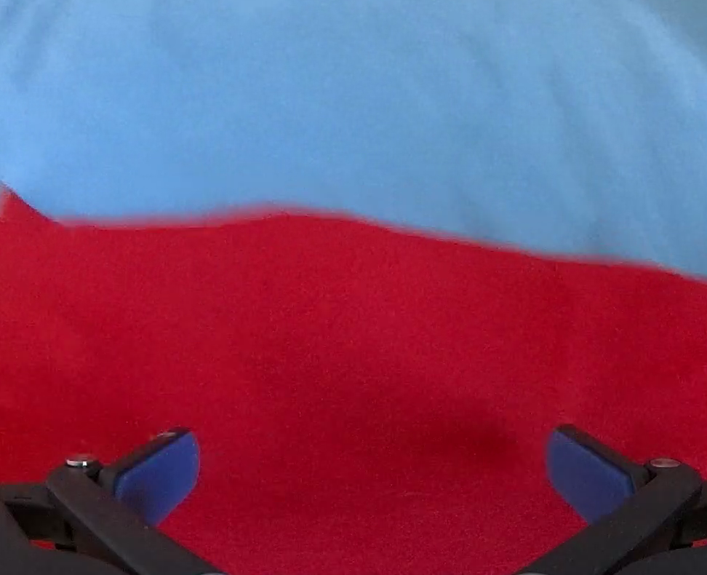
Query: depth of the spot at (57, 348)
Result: 17.9cm
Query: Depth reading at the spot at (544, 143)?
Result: 22.0cm
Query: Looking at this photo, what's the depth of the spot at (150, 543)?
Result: 7.0cm
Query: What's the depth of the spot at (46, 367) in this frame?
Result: 17.6cm
